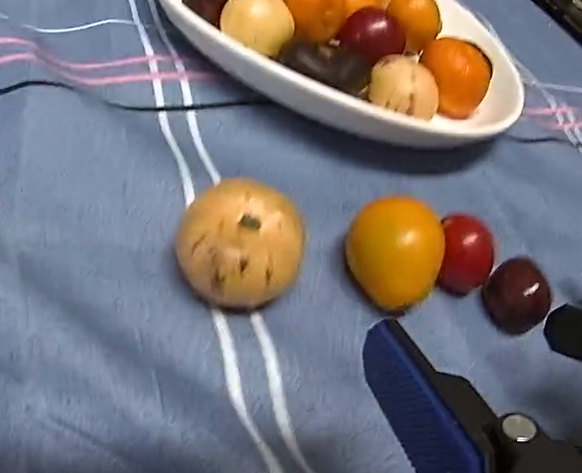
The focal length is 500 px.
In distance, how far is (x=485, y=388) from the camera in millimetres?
183

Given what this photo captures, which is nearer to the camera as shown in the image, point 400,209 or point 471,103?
point 400,209

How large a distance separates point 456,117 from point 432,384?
22.1 cm

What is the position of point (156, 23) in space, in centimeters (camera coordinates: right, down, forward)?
(-7.4, -12.3, 26.1)

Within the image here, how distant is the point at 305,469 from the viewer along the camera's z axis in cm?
14.0

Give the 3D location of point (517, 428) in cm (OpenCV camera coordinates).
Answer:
(4.3, 3.5, 8.1)

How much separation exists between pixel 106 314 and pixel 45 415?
40 millimetres

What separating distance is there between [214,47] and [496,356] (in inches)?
7.26

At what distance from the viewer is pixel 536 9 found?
551mm

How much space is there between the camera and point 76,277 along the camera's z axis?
0.154 metres

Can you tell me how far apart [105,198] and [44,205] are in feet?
0.076

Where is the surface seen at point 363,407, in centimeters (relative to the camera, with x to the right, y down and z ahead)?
(2.7, 5.7, 16.2)

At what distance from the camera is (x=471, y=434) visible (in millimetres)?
81

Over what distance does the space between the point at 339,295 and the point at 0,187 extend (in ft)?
0.441

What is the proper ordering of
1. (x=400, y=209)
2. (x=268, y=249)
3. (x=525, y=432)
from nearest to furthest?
(x=525, y=432)
(x=268, y=249)
(x=400, y=209)

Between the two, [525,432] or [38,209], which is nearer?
[525,432]

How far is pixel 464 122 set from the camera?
28.5 centimetres

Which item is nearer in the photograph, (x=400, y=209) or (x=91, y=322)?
(x=91, y=322)

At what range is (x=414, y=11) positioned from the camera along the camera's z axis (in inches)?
10.66

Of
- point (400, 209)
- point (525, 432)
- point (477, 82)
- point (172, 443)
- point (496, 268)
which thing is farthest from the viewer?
point (477, 82)

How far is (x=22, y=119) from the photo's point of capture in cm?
18.1

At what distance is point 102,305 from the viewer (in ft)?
0.496

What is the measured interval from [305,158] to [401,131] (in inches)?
1.84
